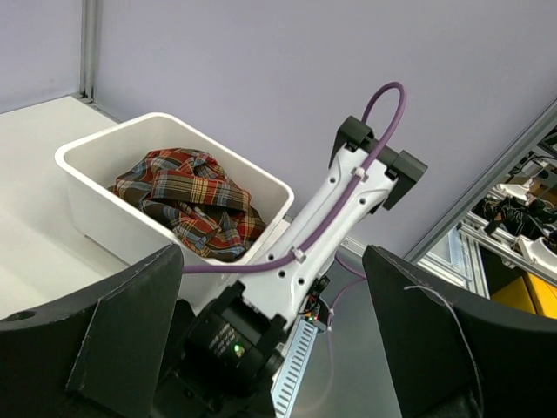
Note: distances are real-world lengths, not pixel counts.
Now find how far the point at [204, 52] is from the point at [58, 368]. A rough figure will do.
The 3D distance between the point at [58, 368] and the point at [204, 52] comes to 0.86m.
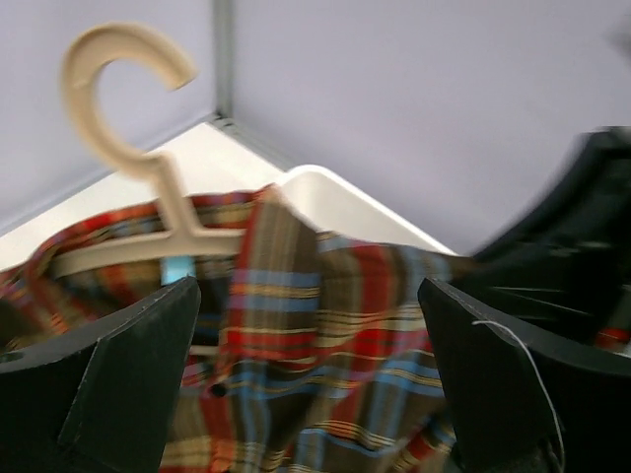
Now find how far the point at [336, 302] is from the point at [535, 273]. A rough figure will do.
The 3D distance between the point at [535, 273] and the point at [336, 302] comes to 0.11m.
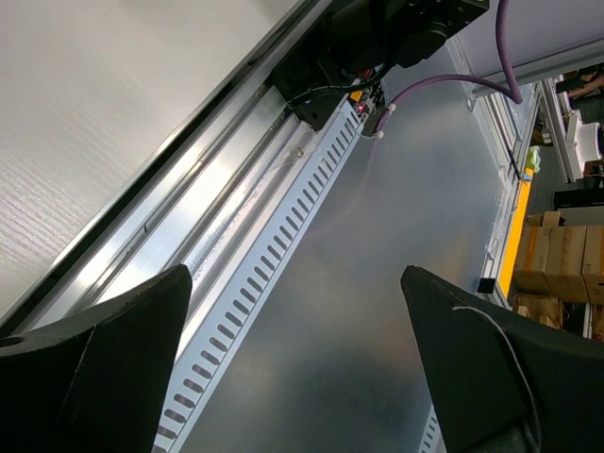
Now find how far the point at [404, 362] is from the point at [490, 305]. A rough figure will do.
The 3D distance between the point at [490, 305] and the point at [404, 362] comes to 0.39m.
